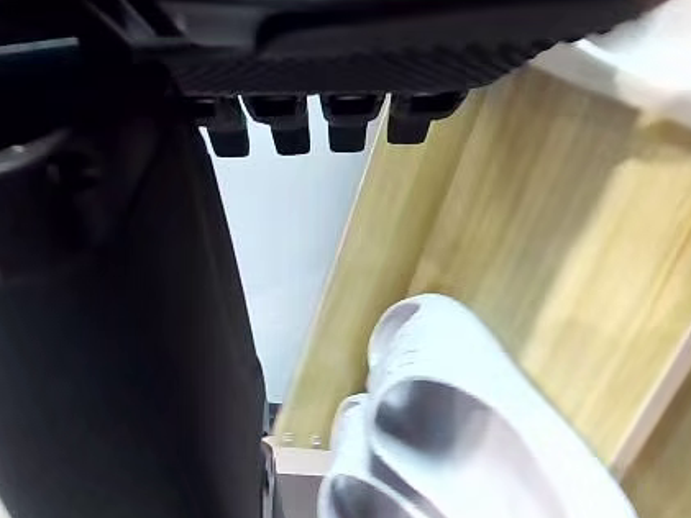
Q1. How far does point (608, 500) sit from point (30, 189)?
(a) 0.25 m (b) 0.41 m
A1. a

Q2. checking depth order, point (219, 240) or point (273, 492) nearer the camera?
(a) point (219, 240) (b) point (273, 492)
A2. a

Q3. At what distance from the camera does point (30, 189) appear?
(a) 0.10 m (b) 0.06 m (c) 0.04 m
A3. c

